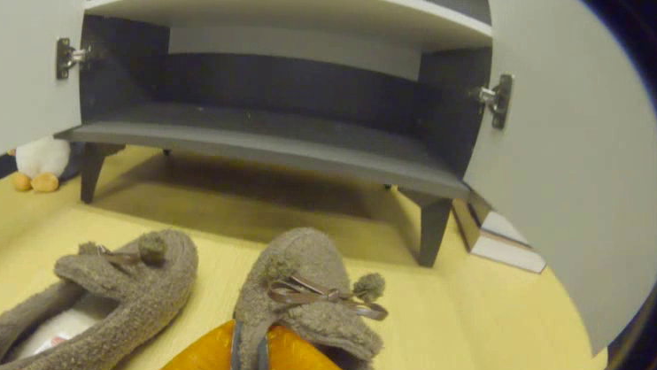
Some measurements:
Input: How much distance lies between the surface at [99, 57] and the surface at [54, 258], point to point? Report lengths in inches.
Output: approx 11.4 in
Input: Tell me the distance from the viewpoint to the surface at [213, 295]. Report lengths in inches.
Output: It's about 8.2 in away.
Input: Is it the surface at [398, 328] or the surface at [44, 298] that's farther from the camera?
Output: The surface at [398, 328], I'd say.
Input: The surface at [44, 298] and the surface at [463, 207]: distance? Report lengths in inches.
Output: Somewhere around 21.9 in.
